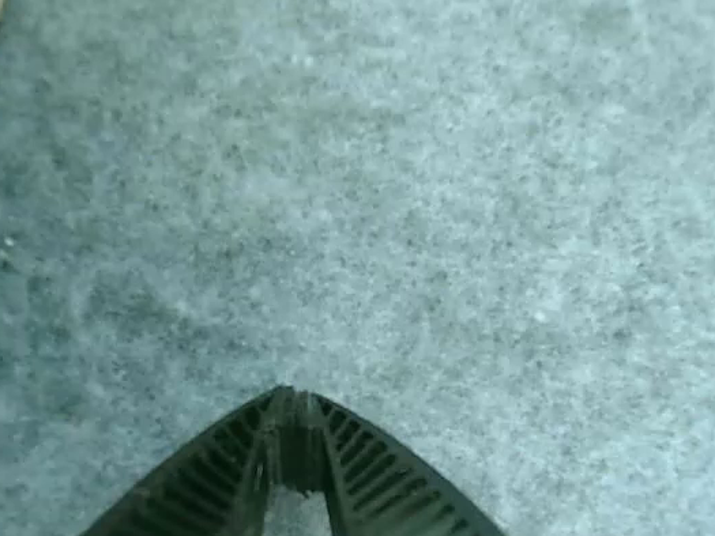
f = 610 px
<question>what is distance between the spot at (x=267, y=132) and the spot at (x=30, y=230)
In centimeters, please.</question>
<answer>About 5.1 centimeters, straight-line.</answer>
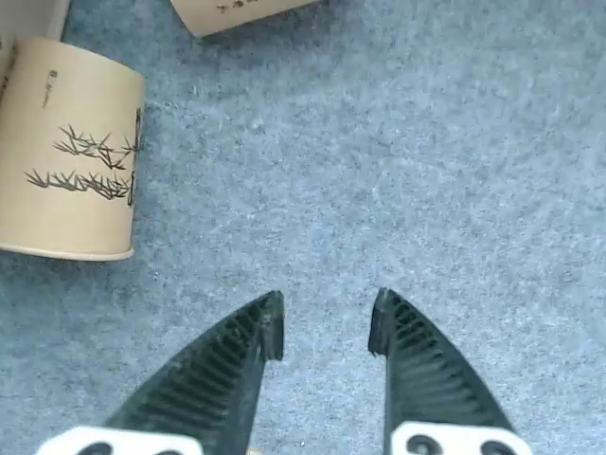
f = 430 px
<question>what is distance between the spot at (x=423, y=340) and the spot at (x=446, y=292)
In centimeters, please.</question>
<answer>About 18.0 centimeters, straight-line.</answer>
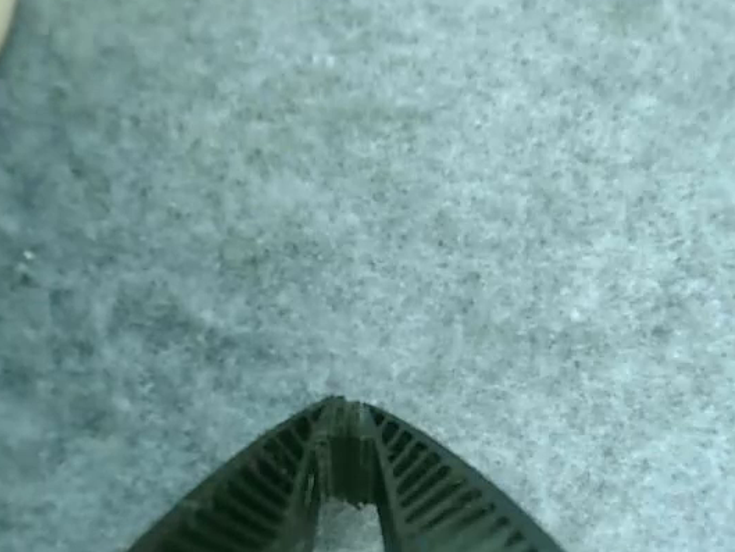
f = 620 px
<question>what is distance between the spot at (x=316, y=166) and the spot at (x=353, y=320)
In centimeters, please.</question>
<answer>About 3.2 centimeters, straight-line.</answer>
